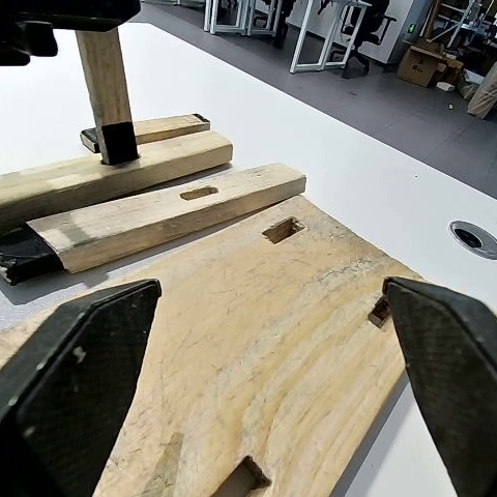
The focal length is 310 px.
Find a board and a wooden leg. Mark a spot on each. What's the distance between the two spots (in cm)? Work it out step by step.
Board: at (269, 375), depth ≈ 14.1 cm
Wooden leg: at (101, 56), depth ≈ 19.2 cm
Difference across the image ≈ 20.5 cm
Depth difference = 19.2 − 14.1 = 5.1 cm
Total distance = √(difference across the image² + depth difference²) = √(20.5² + 5.1²) = 21.1 cm
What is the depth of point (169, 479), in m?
0.107
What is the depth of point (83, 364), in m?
0.063
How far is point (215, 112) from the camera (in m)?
0.395
